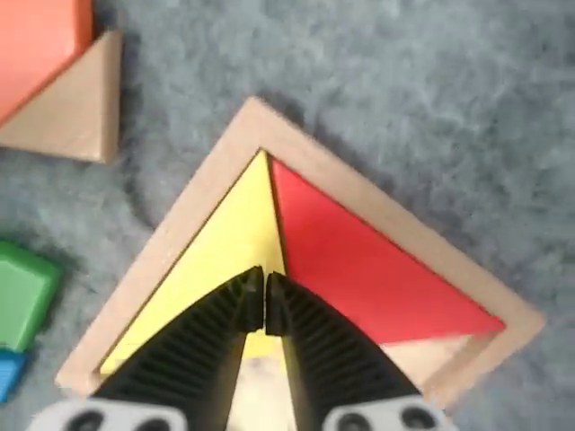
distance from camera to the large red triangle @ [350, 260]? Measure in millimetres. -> 136mm
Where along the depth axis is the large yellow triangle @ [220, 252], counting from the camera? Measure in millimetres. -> 137mm
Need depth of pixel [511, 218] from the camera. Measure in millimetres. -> 139mm
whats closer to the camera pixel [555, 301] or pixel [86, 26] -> pixel [86, 26]
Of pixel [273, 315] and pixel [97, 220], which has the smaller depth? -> pixel [273, 315]
